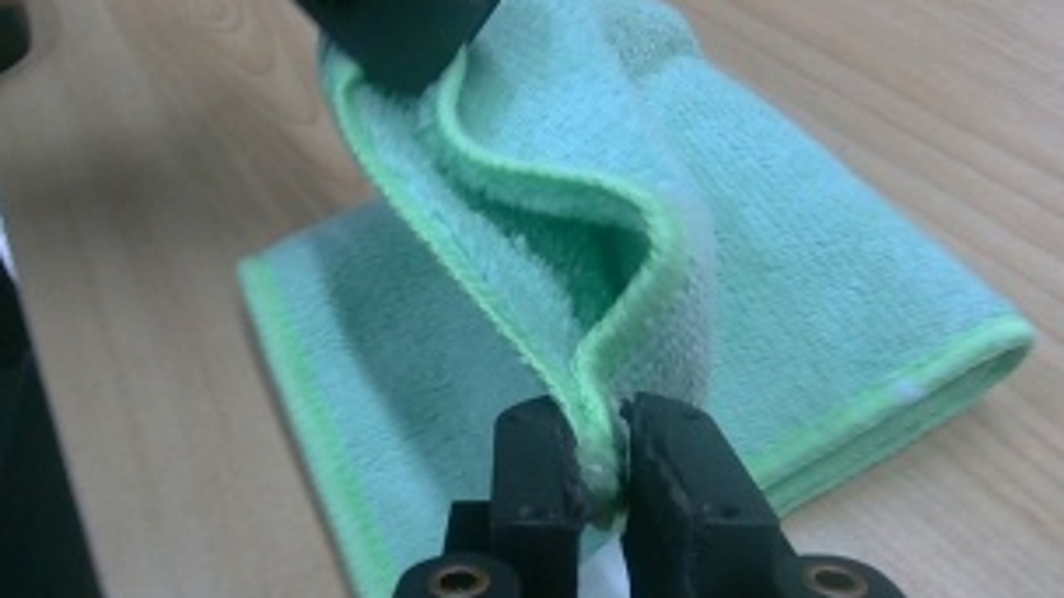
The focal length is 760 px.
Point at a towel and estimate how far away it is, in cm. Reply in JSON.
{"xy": [617, 243], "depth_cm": 9.4}
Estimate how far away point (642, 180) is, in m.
0.092
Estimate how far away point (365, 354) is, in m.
0.171
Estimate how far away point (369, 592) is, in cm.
13.8
